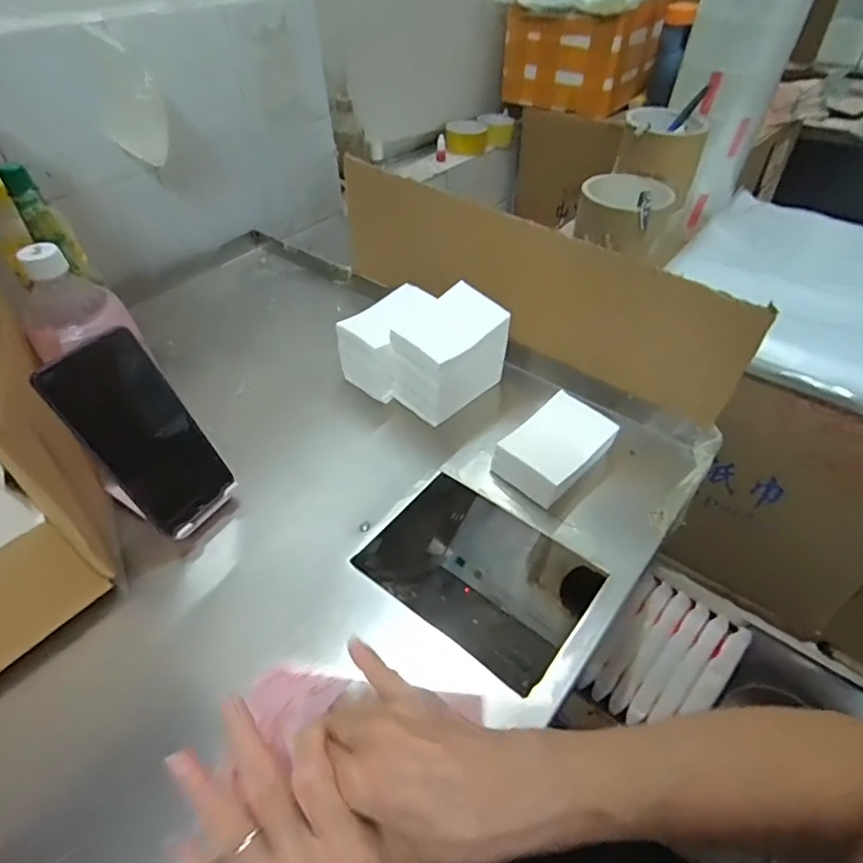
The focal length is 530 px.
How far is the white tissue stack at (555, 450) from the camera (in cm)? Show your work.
Opposite edges: (511, 487), (591, 408)
Physical size ≈ 10.5 cm
Size in the image = √((591 - 511)² + (487 - 408)²) = 112 px
Distance from the camera = focal length × physical size / size in the image = 530 × 10.5 / 112 = 49.7 cm
